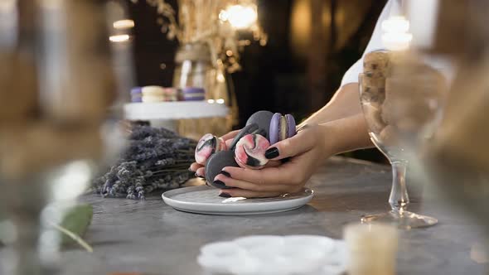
* **farthest of the white ceramic plate located at column 231, row 205 and the white tiered cake stand:** the white tiered cake stand
* **d(the lavender bunch located at column 147, row 165, the white tiered cake stand located at column 173, row 112):** 707 mm
* **estimated depth of the lavender bunch:** 1374 mm
